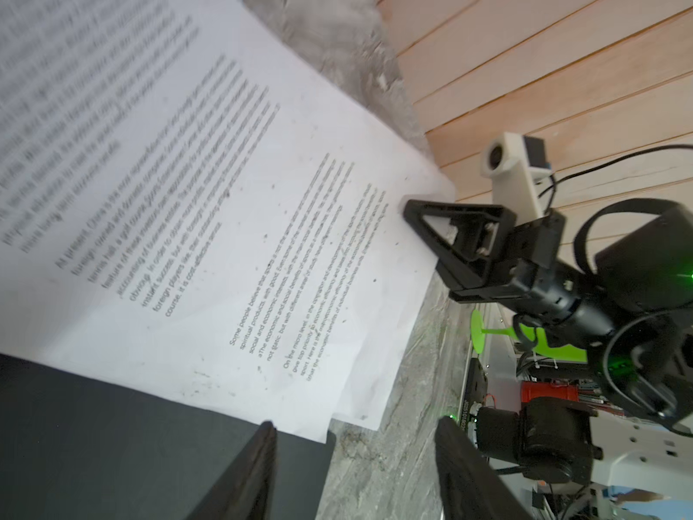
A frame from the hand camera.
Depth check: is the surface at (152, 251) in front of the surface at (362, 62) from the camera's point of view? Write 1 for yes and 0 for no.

1

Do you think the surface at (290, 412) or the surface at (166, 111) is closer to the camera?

surface at (166, 111)

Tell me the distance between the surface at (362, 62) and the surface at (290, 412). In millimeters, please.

336

